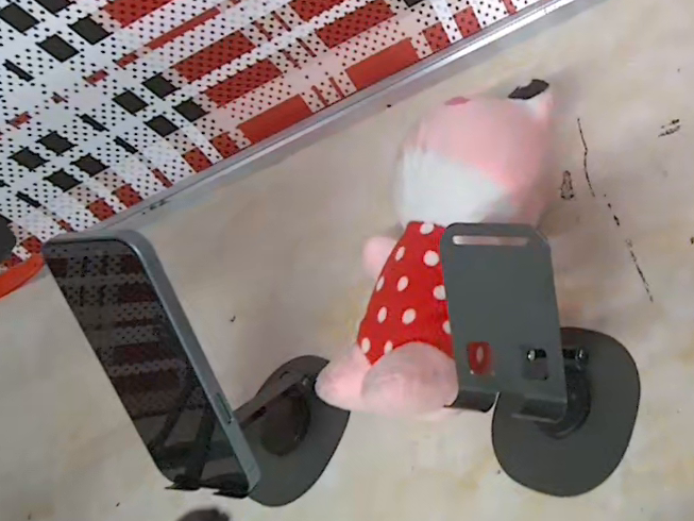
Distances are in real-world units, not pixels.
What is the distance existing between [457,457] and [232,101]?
405mm

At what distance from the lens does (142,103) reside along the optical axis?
0.695m

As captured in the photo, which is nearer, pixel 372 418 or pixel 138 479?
pixel 372 418

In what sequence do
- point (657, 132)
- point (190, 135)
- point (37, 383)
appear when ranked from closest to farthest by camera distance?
point (657, 132)
point (37, 383)
point (190, 135)

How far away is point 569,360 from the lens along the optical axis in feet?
1.221

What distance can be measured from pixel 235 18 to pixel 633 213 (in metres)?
0.374

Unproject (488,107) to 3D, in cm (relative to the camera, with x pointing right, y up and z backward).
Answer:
(8.1, 8.2, -40.3)

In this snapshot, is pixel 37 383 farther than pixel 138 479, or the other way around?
pixel 37 383

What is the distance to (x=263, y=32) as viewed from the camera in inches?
24.86

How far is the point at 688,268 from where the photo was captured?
1.195ft

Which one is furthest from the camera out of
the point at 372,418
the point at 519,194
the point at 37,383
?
the point at 37,383

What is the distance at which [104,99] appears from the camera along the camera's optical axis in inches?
27.20

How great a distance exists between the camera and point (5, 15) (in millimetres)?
623

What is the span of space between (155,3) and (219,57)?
0.065 meters

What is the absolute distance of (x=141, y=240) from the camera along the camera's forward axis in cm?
37.7

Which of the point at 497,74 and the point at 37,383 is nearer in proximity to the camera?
the point at 497,74

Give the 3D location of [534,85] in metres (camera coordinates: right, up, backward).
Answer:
(0.114, 0.100, -0.422)

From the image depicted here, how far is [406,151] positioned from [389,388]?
13.3 centimetres

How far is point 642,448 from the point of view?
1.124ft

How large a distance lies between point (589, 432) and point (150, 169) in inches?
20.65

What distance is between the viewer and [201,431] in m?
0.424

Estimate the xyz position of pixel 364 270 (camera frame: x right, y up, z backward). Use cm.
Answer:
(1.7, -0.5, -51.9)

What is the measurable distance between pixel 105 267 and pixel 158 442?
0.108 m
